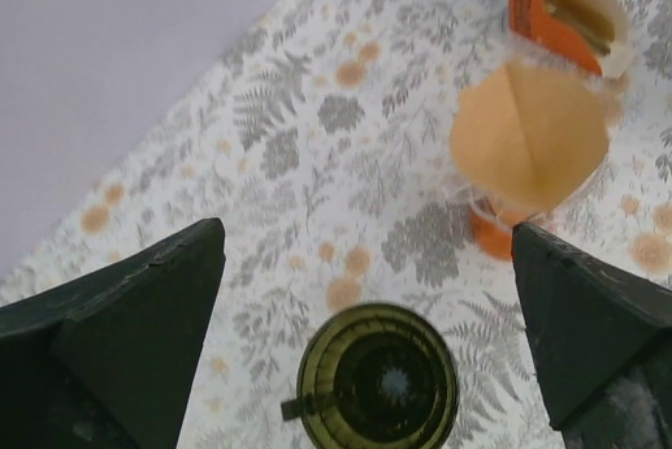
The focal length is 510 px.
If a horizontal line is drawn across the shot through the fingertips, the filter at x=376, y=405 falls below it.
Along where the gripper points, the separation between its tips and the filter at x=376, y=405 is 20 mm.
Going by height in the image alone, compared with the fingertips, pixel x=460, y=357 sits lower.
